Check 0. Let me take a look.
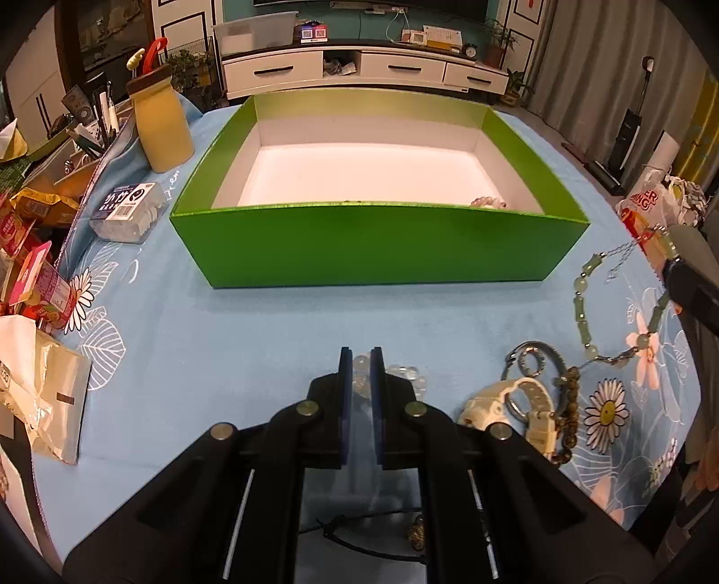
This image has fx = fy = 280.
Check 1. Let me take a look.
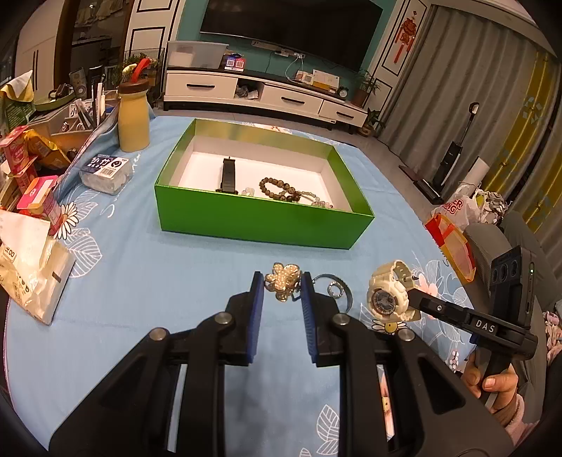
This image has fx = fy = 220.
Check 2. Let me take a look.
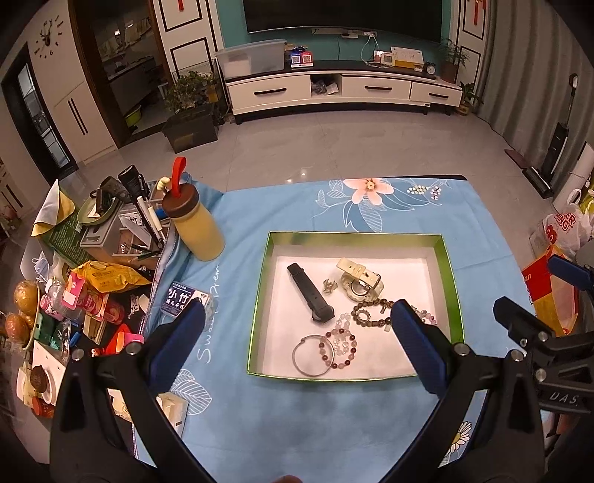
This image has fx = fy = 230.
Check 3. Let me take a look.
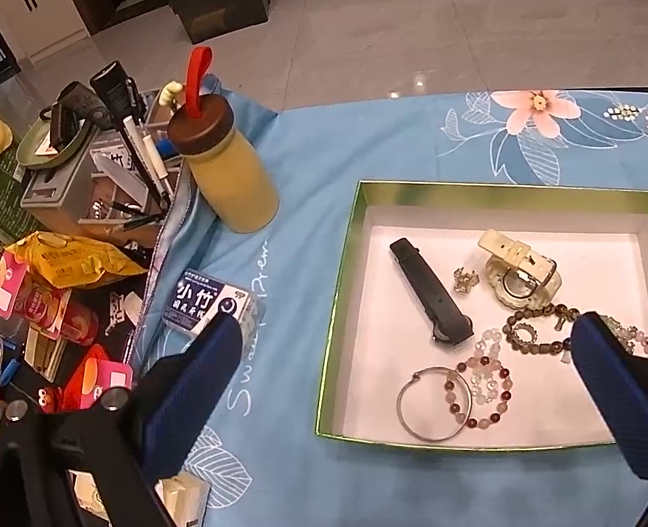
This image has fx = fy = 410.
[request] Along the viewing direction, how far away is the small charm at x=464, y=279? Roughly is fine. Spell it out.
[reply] thirty-three centimetres
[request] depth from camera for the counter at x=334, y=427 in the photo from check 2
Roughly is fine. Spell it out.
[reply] twenty-three centimetres
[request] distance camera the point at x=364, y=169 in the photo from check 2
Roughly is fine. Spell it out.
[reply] one hundred twenty-two centimetres
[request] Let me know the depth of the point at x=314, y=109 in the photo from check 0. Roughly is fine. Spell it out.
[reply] twenty-six centimetres
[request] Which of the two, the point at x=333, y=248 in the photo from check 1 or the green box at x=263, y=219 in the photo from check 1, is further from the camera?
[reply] the point at x=333, y=248 in the photo from check 1
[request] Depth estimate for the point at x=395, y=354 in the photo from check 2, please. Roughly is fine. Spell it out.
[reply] twenty-eight centimetres
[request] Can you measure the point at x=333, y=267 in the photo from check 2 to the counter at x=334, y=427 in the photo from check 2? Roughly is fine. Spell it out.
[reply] twenty-five centimetres
